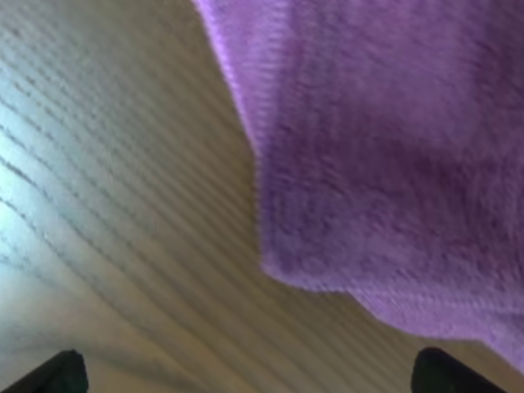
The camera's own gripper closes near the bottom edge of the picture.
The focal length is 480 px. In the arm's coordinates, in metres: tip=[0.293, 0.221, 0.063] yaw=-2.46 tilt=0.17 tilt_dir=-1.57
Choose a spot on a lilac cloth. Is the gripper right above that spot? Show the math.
Lilac cloth: pixel (474, 86)
Spot straight below the gripper: (221, 248)
Offset right in the image ≈ 0.081 m
Offset up in the image ≈ 0.055 m
Image right, in the arm's axes = (cos(yaw), sin(yaw)) = (cos(-2.46), sin(-2.46)) = (-0.777, -0.630)
Image up, in the arm's axes = (-sin(yaw), cos(yaw)) = (0.630, -0.777)
Move = offset right × image right + offset up × image up = 0.081 × (-0.777, -0.630) + 0.055 × (0.630, -0.777) = (-0.028, -0.094) m
New position = tip + move = (0.293, 0.221) + (-0.028, -0.094) = (0.265, 0.127) m
Distance to move = √((-0.028)² + (-0.094)²) = 0.098 m
Lined up (within 0.02 m)? 0.098 ≥ 0.02, so no
